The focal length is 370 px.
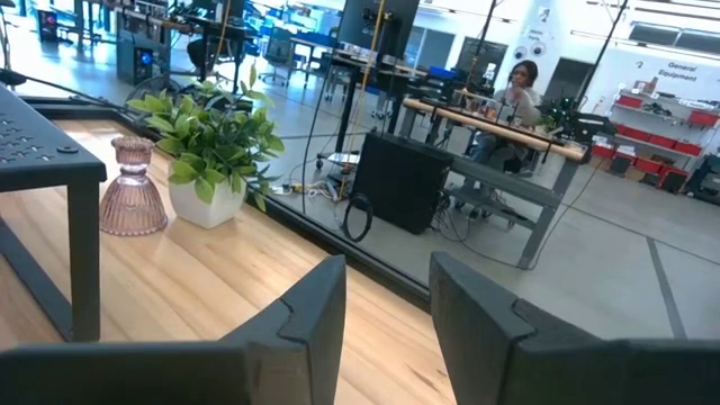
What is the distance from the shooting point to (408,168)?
7.663 ft

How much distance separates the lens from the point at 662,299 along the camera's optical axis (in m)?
2.58

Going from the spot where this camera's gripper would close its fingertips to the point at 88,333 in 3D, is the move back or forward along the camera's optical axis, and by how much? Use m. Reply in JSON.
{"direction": "forward", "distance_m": 0.130}

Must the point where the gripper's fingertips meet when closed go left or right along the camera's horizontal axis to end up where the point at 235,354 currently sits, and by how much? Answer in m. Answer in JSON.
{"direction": "left", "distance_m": 0.022}

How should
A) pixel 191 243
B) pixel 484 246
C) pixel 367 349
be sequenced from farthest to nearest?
pixel 484 246 → pixel 191 243 → pixel 367 349

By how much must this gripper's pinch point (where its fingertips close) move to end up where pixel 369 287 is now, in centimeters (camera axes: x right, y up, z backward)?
(0.4, -7.5, -30.7)

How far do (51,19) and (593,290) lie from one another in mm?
5830

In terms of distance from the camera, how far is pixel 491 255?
2573 mm

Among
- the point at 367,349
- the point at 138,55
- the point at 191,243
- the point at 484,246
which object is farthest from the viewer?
the point at 138,55

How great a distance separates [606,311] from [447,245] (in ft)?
3.44

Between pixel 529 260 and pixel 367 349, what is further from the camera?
pixel 529 260

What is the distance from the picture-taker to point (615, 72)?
13.091 feet

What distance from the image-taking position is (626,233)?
367.4 centimetres

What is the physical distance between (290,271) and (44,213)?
26.2 cm

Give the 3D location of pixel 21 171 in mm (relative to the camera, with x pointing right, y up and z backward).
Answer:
(-163, 17, -175)

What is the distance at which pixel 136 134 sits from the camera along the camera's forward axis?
2.068 ft

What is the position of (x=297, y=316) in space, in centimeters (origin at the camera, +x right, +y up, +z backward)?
(-1.1, -2.0, -6.5)

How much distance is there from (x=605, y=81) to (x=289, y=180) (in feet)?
12.28

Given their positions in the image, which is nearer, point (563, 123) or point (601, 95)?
point (563, 123)

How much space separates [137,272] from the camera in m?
0.34

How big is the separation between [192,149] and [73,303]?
19.0 centimetres

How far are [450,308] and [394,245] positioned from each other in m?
2.31

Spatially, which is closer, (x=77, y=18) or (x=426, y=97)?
(x=426, y=97)

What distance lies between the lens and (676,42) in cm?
374.5

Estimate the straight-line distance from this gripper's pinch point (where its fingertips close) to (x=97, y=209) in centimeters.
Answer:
19.4

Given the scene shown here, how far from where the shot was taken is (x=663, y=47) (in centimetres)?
379.7

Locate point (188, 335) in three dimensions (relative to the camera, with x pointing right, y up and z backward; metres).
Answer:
(-0.133, -0.103, -0.286)
